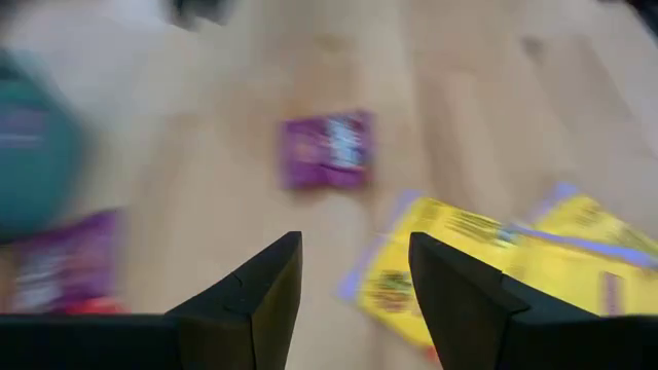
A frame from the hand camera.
how far is the hand from the purple packet at (327,140) at the finger tips
(Unit: cm) Number only. 15.9
